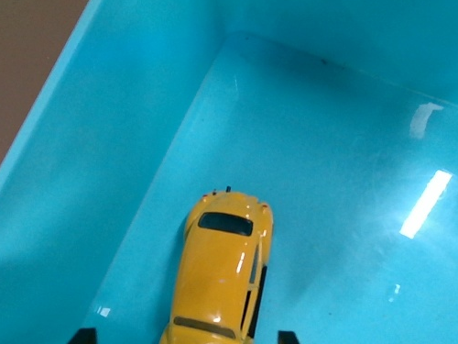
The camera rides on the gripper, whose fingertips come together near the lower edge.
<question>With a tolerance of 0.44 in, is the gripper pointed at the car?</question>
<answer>Nope.</answer>
